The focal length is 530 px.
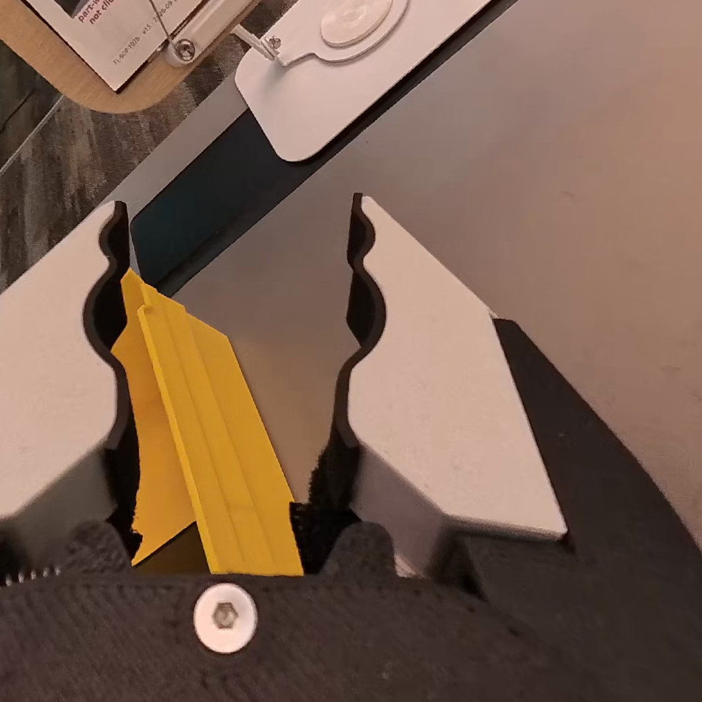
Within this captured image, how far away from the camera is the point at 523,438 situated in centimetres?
8.1

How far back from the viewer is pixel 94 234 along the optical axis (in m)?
0.103

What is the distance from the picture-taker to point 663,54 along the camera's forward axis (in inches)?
11.20

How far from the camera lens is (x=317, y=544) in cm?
30.7

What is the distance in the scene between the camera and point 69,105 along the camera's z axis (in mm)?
2279

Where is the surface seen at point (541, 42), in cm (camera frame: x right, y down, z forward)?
(11.1, -18.7, 31.7)

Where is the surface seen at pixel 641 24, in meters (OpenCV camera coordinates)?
(0.152, -0.178, 0.293)

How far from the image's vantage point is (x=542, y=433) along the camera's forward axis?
0.269ft

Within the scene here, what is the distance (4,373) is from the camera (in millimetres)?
74

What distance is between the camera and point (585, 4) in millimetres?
309

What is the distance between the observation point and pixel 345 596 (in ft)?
0.191

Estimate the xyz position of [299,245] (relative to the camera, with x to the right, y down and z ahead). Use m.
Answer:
(-0.039, -0.078, 0.368)
